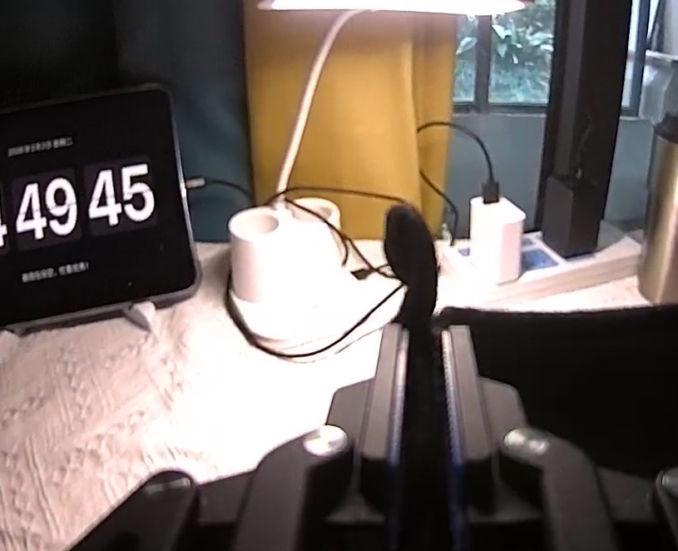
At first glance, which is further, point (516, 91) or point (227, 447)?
point (516, 91)

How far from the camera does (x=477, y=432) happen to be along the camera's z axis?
0.08 metres

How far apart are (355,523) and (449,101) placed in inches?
15.08

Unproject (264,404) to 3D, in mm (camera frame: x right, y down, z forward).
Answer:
(-49, 84, 322)

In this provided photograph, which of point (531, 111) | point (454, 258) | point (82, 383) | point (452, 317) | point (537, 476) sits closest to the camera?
point (537, 476)

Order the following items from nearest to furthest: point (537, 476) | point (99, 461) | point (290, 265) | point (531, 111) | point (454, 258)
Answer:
point (537, 476), point (99, 461), point (290, 265), point (454, 258), point (531, 111)

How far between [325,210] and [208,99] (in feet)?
0.46

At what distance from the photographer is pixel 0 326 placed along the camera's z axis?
35.7 centimetres

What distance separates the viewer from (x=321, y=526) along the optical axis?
72 mm

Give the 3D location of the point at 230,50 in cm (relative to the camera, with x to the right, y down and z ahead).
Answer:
(-9.4, -18.1, 38.5)

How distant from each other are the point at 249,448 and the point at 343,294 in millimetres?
165

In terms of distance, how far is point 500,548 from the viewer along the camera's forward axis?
2.69 inches

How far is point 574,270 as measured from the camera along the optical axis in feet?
1.33

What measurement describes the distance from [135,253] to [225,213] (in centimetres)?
10.5

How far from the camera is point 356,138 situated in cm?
39.2

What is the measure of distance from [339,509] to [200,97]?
0.40m

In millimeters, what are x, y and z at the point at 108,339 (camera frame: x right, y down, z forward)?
(-186, 54, 379)

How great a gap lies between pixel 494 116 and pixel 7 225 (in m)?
1.83

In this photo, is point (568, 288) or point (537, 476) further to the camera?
point (568, 288)

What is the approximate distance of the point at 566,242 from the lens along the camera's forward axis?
40.8 centimetres

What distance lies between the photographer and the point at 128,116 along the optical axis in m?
0.39

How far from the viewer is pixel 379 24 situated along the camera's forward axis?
0.33 meters

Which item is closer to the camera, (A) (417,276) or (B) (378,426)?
(B) (378,426)
